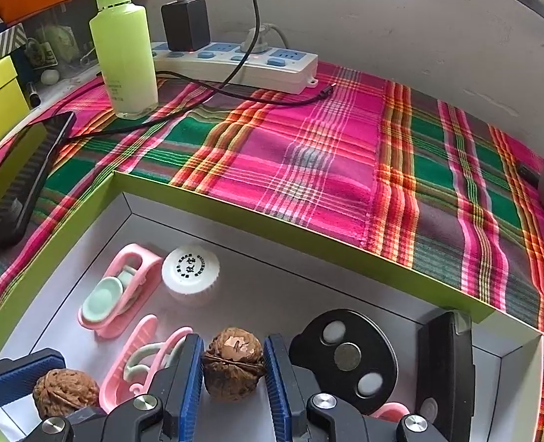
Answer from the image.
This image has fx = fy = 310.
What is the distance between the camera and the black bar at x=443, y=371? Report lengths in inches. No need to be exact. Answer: 4 inches.
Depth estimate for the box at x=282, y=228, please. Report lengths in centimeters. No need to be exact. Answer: 13 centimeters.
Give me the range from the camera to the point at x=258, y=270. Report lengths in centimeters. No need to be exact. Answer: 15 centimeters.
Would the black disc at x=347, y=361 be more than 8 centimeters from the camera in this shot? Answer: Yes.
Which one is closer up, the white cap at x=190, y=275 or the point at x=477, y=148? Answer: The white cap at x=190, y=275.
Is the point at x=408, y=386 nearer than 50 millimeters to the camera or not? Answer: No.
